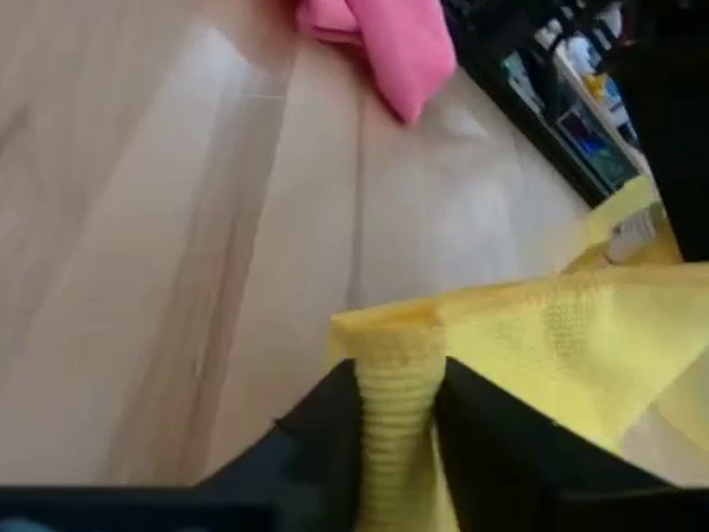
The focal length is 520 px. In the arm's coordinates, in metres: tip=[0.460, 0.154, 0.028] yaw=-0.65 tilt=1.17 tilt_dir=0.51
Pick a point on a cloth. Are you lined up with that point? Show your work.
Cloth: pixel (596, 341)
Spot straight below the gripper: (394, 377)
Error right in the image ≈ 0.051 m
Error up in the image ≈ 0.020 m
Image right, in the arm's axes = (cos(yaw), sin(yaw)) = (cos(-0.65), sin(-0.65)) = (0.796, -0.605)
Image up, in the arm's axes = (-sin(yaw), cos(yaw)) = (0.605, 0.796)
Move = error right × image right + error up × image up = 0.051 × (0.796, -0.605) + 0.020 × (0.605, 0.796) = (0.053, -0.015) m
New position = tip + move = (0.460, 0.154) + (0.053, -0.015) = (0.513, 0.139) m
Distance to move = √(0.053² + (-0.015)²) = 0.055 m
Lined up (within 0.02 m)? 0.055 ≥ 0.02, so no
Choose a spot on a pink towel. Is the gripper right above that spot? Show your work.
Pink towel: pixel (395, 26)
Spot straight below the gripper: (394, 377)
Error right in the image ≈ 0.024 m
Error up in the image ≈ 0.197 m
Image right, in the arm's axes = (cos(yaw), sin(yaw)) = (cos(-0.65), sin(-0.65)) = (0.796, -0.605)
Image up, in the arm's axes = (-sin(yaw), cos(yaw)) = (0.605, 0.796)
Move = error right × image right + error up × image up = 0.024 × (0.796, -0.605) + 0.197 × (0.605, 0.796) = (0.138, 0.142) m
New position = tip + move = (0.460, 0.154) + (0.138, 0.142) = (0.598, 0.296) m
Distance to move = √(0.138² + 0.142²) = 0.198 m
Lined up (within 0.02 m)? 0.198 ≥ 0.02, so no
